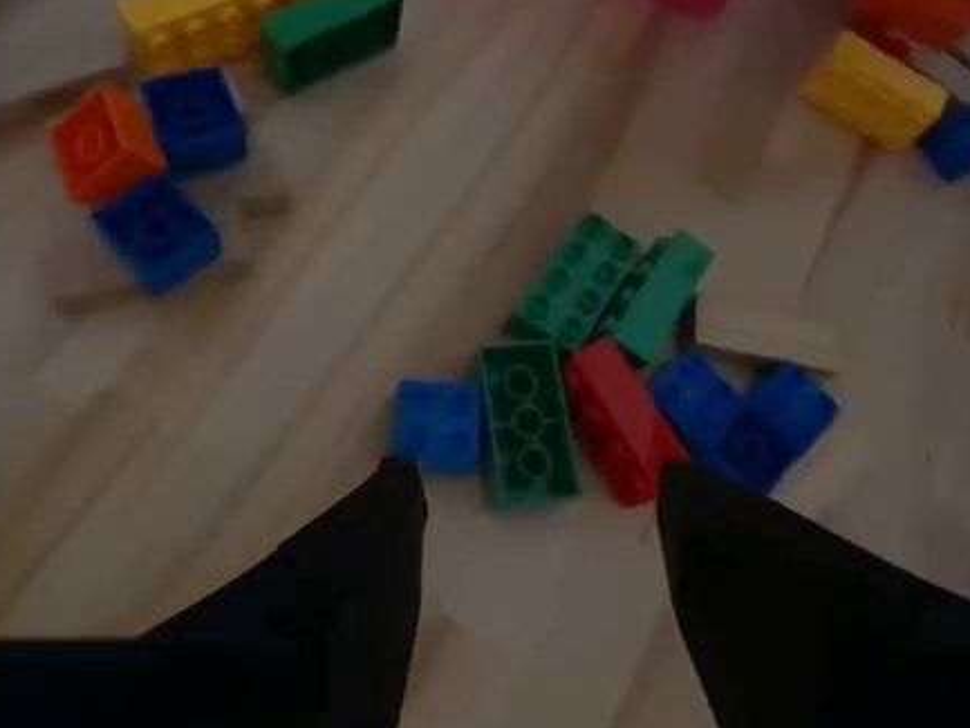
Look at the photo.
<question>Looking through the gripper camera, what's the vertical distance between the gripper's aim line and the yellow studded brick at (865, 90)? A rough figure will do.</question>
<answer>up by 6 centimeters</answer>
<question>Tell me the sideways distance I'd have to cover to line up with the yellow studded brick at (865, 90). A rough figure will do.</question>
<answer>right by 19 centimeters</answer>
<question>How far do the fingertips need to slide left or right to match up with the blue studded plastic brick at (157, 231)? A rough figure will do.</question>
<answer>left by 13 centimeters</answer>
<question>How far apart are the jaw tips and the tan wooden block at (767, 337)? A rough figure will do.</question>
<answer>25 centimeters</answer>
